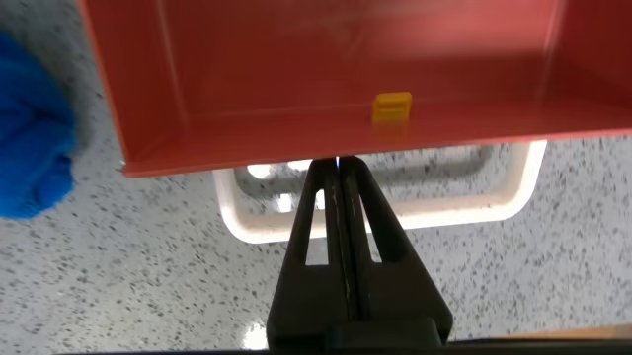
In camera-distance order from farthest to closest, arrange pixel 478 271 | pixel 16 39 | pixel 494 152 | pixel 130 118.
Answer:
pixel 478 271, pixel 494 152, pixel 16 39, pixel 130 118

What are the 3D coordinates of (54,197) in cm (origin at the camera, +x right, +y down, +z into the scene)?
(-10.5, 0.9, 13.0)

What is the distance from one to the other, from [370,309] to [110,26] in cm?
11.8

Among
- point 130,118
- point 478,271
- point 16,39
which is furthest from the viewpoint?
point 478,271

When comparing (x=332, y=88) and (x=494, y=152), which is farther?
(x=494, y=152)

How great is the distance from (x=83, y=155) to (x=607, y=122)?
0.761 ft

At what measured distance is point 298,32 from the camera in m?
0.148

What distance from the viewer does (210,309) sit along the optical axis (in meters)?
0.203

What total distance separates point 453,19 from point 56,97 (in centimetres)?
18.0

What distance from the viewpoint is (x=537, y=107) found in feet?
0.494

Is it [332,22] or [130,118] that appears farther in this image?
[332,22]

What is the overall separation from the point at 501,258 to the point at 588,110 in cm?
11.1

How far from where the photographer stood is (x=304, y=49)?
0.151 meters

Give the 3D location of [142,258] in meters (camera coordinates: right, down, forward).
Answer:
(-0.097, 0.048, 0.184)

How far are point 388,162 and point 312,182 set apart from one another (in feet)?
0.261

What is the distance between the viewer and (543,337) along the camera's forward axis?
9.14 inches

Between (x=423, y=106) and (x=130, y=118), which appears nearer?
(x=130, y=118)

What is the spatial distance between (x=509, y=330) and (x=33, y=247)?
12.52 inches

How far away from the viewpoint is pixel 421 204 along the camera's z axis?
0.183m

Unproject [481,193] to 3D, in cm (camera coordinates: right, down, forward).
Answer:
(10.3, 1.0, 19.0)

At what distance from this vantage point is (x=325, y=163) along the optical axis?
0.376ft

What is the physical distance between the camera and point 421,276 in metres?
0.074

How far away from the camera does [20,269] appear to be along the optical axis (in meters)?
0.179
